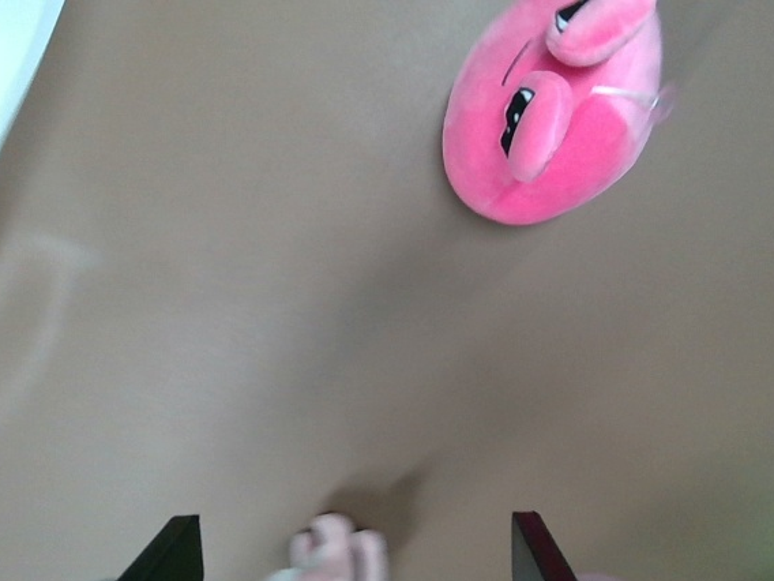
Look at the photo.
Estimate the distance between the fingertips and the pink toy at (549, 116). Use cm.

about 25.2 centimeters

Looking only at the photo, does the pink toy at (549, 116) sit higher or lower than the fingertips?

higher

